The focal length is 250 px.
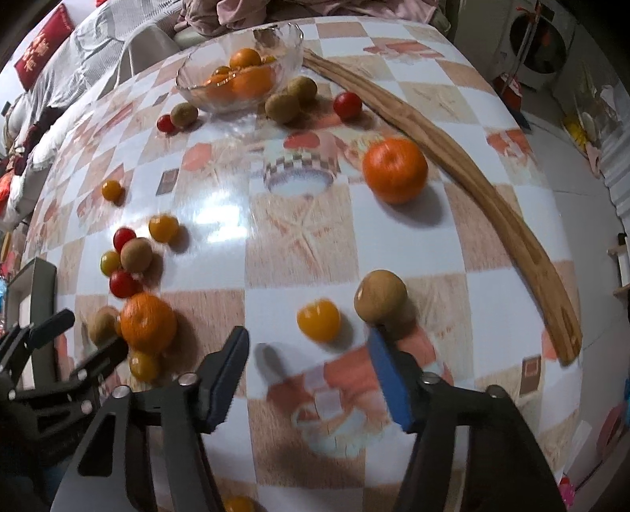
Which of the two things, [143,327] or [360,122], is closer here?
[143,327]

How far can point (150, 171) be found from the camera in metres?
0.183

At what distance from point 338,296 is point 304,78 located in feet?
0.567

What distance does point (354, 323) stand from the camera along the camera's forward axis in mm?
127

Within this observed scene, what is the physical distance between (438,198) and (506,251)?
0.199 ft

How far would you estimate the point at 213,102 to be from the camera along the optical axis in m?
0.162

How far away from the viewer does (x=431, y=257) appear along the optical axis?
5.26 inches

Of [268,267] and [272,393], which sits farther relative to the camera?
[268,267]

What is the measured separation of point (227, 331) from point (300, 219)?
8.1 cm

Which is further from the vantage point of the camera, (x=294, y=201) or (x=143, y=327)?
(x=294, y=201)

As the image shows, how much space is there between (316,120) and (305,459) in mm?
236

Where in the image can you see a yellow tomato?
(319, 319)

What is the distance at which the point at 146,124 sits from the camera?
215mm

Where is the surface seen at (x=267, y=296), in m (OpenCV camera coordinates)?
(-0.027, 0.023, 0.136)

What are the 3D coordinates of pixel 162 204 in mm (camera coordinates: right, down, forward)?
(-123, -43, 168)

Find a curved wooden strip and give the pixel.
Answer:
(453,153)

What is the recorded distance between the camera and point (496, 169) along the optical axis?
146 millimetres

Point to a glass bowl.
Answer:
(290,41)

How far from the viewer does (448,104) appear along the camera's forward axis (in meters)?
0.171

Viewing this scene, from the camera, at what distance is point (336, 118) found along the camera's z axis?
0.174m
